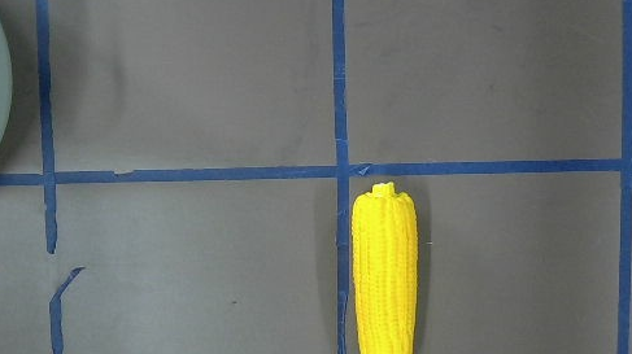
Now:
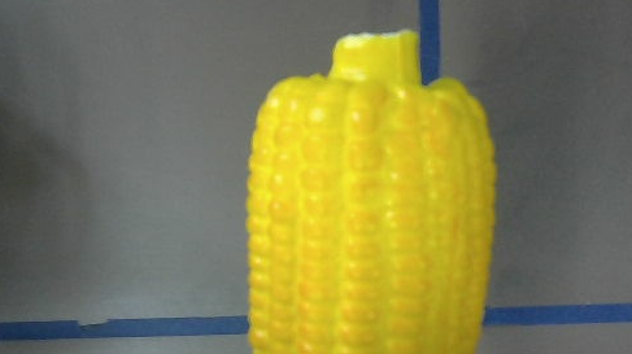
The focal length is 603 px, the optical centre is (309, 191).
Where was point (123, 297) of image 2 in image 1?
[144, 156]
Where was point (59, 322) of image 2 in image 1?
[101, 171]
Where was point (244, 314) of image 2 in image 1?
[220, 167]
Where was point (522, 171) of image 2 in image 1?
[393, 79]
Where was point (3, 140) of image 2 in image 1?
[71, 54]
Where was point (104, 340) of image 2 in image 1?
[130, 183]
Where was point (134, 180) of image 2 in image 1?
[153, 81]
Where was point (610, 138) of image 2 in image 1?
[446, 59]
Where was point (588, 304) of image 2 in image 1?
[434, 162]
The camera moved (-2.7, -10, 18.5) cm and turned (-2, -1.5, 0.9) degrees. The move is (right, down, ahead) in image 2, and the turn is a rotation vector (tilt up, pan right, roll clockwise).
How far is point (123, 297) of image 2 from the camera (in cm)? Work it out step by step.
In image 1: (144, 156)
Lens distortion: small
Corrected for the turn = (144, 156) rotated by (2, 1.5, -0.9) degrees = (160, 138)
Parallax in y = 138 - 297 = -159 px
Pixels from centre = 138 - 191 = -53 px
Depth = (focal length * move down - pixels from centre * move ahead) / parallax = (603 * (-10) - (-53) * 18.5) / (-159) = (-6030 - (-980.5)) / (-159) = -5049.5 / (-159) = 31.8 cm
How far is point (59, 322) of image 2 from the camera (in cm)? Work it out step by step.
In image 1: (101, 171)
Lens distortion: small
Corrected for the turn = (101, 171) rotated by (2, 1.5, -0.9) degrees = (118, 153)
Parallax in y = 153 - 322 = -169 px
Pixels from centre = 153 - 191 = -38 px
Depth = (focal length * move down - pixels from centre * move ahead) / parallax = (603 * (-10) - (-38) * 18.5) / (-169) = (-6030 - (-703)) / (-169) = -5327 / (-169) = 31.5 cm
